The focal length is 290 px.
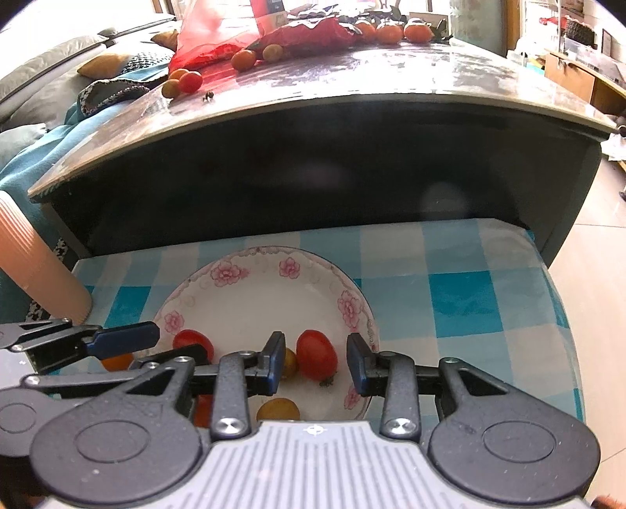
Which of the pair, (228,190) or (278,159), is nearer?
(278,159)

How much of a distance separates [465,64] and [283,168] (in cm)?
21.4

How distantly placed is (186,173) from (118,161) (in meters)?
0.068

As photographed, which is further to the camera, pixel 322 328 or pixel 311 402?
pixel 322 328

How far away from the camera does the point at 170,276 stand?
0.283 m

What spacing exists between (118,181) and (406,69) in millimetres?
274

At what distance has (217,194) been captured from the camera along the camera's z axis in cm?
23.9

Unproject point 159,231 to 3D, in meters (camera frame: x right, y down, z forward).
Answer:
(-0.170, -0.045, 0.285)

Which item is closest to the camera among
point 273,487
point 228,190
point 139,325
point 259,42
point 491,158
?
point 273,487

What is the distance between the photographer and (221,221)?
26.8cm

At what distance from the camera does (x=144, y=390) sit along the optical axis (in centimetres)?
7.0

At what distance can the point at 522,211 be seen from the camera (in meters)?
0.221

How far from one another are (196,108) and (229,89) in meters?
0.047

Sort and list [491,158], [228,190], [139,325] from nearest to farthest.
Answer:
[139,325] → [491,158] → [228,190]

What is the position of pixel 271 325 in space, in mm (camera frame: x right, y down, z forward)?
(-33, 40, 218)

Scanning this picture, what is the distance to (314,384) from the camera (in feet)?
0.604

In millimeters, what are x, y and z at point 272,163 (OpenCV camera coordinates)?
(-31, -83, 210)

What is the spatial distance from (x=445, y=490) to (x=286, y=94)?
208 millimetres

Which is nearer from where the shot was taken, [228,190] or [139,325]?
[139,325]

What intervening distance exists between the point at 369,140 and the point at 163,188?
0.182m

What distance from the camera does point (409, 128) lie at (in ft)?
0.577

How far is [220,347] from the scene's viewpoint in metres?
0.215

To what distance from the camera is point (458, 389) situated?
0.224 ft
